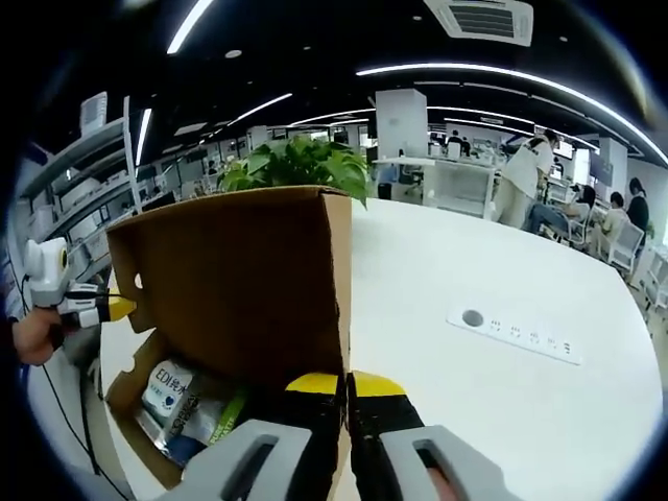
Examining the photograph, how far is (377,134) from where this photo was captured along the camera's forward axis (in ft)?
15.290

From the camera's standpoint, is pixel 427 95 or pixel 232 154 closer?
pixel 427 95

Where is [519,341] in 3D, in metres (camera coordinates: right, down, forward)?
(0.290, 0.122, 0.268)

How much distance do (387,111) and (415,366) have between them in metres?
5.750

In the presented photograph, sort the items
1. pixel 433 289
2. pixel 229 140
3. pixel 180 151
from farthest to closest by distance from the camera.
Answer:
1. pixel 229 140
2. pixel 180 151
3. pixel 433 289

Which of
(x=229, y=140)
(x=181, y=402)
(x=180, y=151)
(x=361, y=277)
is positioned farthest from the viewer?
(x=229, y=140)

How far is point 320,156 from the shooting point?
1.508ft

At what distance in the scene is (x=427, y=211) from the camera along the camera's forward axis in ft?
2.717

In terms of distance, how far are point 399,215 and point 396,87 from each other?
17.250 ft

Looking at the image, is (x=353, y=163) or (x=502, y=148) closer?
(x=353, y=163)

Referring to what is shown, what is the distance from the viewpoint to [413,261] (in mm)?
504

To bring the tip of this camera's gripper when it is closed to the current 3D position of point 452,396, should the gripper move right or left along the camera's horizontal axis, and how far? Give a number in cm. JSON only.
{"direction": "right", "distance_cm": 12.6}

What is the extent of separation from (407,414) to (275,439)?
0.046m

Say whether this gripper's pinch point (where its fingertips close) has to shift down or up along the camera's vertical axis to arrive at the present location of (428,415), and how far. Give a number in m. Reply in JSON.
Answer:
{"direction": "down", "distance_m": 0.120}

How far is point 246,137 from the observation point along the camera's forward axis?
4.964 metres

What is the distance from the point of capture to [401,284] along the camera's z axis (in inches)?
17.04

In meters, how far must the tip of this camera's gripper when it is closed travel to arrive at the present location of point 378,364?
0.177

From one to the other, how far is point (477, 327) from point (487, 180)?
4.670ft

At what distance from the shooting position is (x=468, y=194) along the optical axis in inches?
55.35

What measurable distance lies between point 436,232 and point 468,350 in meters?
0.447

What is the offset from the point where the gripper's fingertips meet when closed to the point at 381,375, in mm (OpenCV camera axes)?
(37, 87, 139)

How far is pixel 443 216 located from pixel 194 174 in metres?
6.155

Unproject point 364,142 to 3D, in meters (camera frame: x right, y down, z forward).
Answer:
(0.519, -3.304, 5.094)

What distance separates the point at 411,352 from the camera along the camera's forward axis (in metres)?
0.293

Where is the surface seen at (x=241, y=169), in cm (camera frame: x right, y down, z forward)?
(-25.3, -24.2, 45.9)

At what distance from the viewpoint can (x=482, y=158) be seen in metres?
4.206

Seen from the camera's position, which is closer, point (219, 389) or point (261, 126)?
point (219, 389)
